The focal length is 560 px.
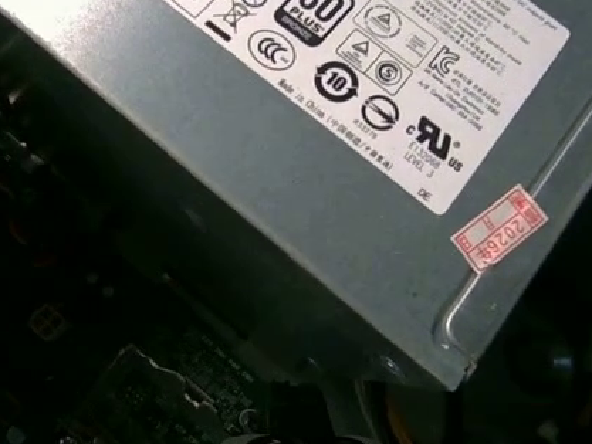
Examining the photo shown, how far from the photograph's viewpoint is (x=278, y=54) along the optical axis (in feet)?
0.284

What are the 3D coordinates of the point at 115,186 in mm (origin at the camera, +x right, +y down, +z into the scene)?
(-50, -10, 152)

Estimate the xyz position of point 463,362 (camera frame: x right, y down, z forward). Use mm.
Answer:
(23, 19, 81)

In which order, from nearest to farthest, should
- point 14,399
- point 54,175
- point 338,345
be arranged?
point 338,345 < point 14,399 < point 54,175

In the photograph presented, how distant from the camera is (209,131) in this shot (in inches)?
3.24

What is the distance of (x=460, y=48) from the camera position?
0.092m

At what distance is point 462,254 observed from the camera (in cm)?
8.4

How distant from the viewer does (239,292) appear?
0.148 m

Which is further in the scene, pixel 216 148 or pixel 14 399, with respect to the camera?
pixel 14 399

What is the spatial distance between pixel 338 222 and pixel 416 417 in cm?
17.3

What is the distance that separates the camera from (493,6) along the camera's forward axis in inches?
3.73

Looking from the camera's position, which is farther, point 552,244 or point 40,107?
point 40,107

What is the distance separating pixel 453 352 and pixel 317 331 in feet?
0.123

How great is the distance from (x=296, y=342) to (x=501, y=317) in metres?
0.074

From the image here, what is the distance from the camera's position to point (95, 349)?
0.670ft

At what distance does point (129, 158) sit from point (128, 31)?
2.7 cm

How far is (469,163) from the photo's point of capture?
0.087m
